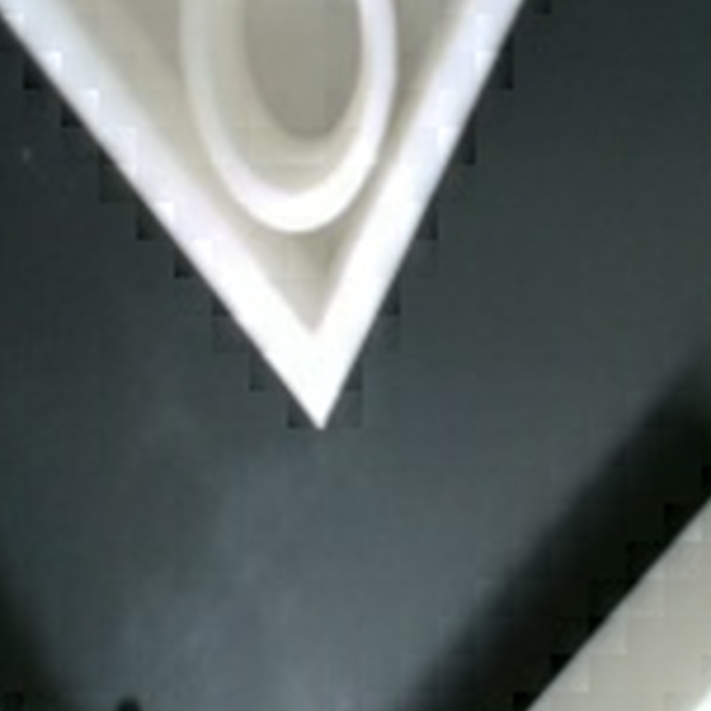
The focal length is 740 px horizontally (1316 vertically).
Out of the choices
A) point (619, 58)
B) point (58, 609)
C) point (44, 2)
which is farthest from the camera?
point (58, 609)

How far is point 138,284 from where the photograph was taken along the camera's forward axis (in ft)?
0.497

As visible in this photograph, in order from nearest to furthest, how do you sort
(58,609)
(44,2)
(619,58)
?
(44,2) → (619,58) → (58,609)

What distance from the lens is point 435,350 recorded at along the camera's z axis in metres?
0.152

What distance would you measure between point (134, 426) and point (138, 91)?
5.0cm

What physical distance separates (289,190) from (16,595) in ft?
0.285

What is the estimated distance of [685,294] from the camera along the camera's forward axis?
0.490 feet

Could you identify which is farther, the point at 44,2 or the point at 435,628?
the point at 435,628

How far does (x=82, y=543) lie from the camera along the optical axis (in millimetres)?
160

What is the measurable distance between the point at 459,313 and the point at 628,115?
0.040 metres

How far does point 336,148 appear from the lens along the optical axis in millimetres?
126

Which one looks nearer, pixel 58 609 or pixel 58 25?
pixel 58 25

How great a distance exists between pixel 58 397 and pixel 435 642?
0.084 metres

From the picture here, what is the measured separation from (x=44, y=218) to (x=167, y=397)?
30 mm

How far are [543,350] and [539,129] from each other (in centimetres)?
2.6

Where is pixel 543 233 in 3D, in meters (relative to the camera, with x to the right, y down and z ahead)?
(0.038, -0.014, 0.148)

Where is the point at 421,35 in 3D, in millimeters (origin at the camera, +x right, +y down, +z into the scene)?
(13, -34, 141)

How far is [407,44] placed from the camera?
14.1 cm

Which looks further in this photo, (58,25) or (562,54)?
(562,54)

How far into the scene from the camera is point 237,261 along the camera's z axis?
0.118 meters

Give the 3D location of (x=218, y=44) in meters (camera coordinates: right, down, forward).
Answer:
(-0.022, -0.028, 0.120)

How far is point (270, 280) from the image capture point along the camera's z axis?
0.388ft

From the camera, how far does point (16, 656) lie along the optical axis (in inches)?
6.47
